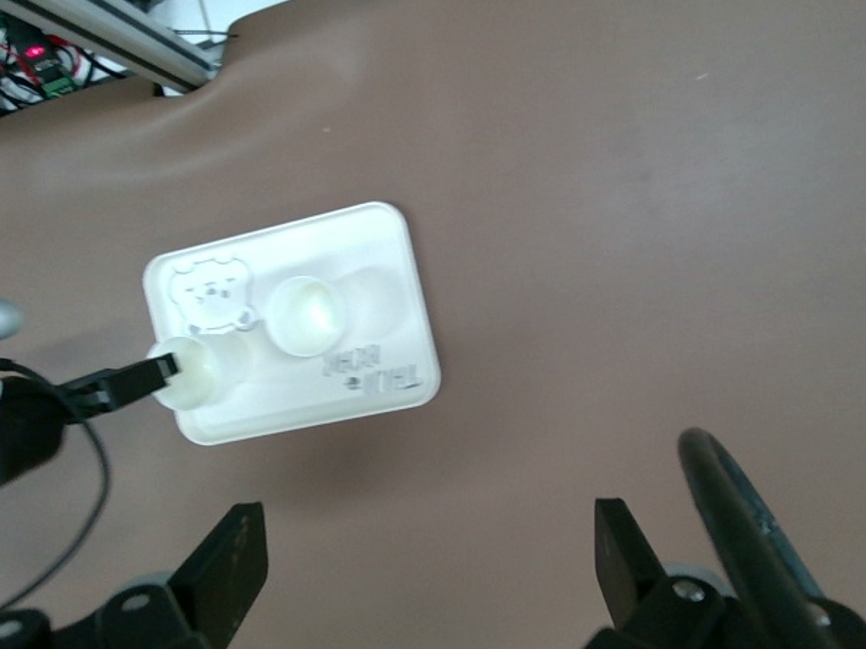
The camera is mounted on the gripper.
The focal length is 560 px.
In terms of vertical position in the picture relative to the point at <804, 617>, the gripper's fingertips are further up.
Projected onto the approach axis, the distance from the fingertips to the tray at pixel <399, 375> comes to 433 mm.
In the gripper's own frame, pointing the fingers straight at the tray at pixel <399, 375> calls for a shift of 56 mm to the left and 66 mm down.
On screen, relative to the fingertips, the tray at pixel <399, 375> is higher.
